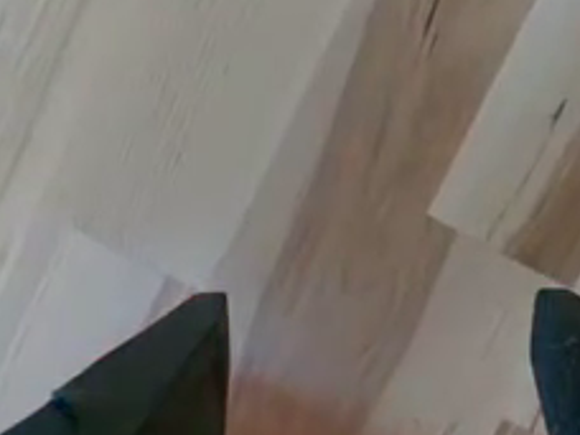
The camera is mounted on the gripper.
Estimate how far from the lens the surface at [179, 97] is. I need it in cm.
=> 22.8cm
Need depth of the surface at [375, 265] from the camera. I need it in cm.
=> 22.5cm
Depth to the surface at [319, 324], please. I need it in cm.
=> 22.8cm
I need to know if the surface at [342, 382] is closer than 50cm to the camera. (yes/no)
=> yes
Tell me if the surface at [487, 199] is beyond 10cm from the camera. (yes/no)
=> yes
